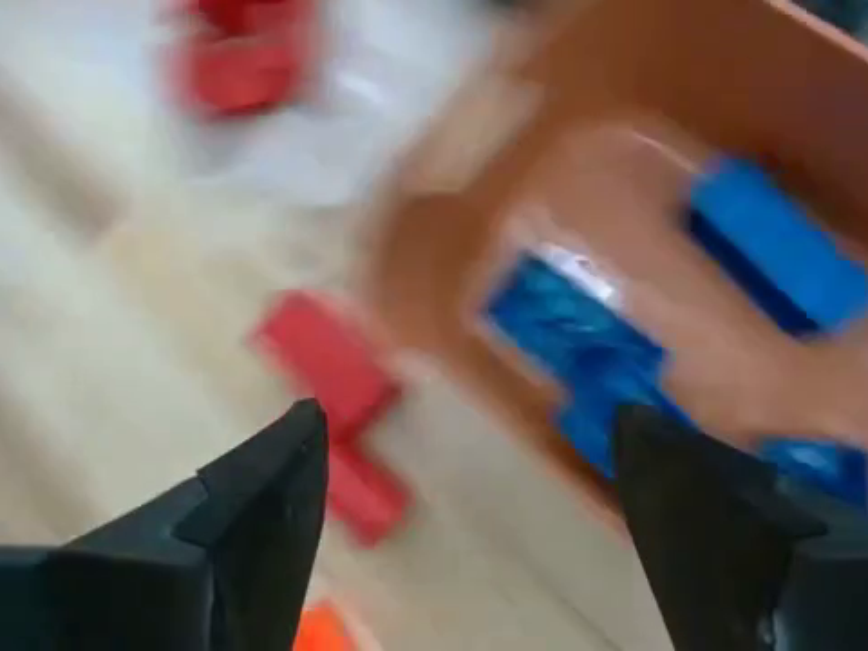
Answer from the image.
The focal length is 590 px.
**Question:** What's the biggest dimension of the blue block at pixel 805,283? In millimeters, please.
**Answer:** 62 mm

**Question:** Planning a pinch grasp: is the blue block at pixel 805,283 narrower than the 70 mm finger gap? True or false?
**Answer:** true

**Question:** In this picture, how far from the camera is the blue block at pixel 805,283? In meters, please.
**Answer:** 0.182 m

